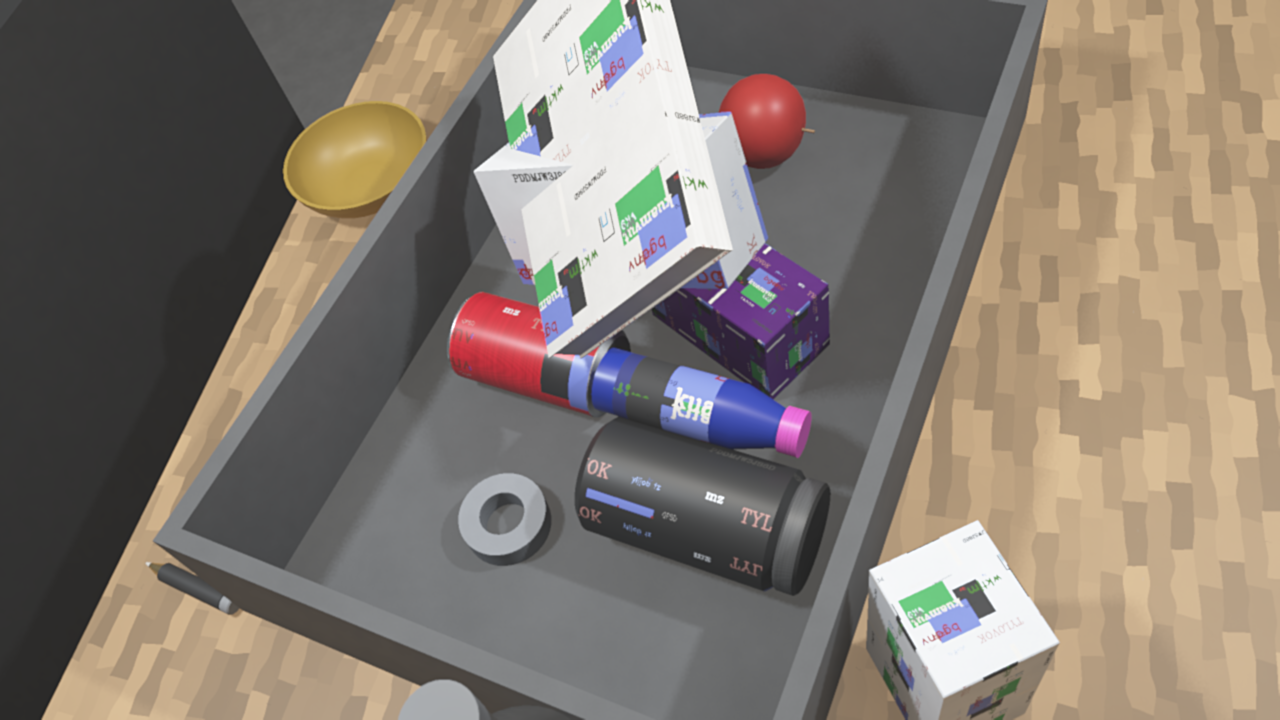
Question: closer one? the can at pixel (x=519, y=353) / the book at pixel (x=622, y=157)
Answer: the book

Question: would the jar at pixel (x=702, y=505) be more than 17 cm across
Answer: no

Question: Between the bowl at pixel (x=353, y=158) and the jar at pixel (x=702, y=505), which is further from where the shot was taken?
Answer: the bowl

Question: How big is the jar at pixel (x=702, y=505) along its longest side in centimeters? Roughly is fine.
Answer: approx. 16 cm

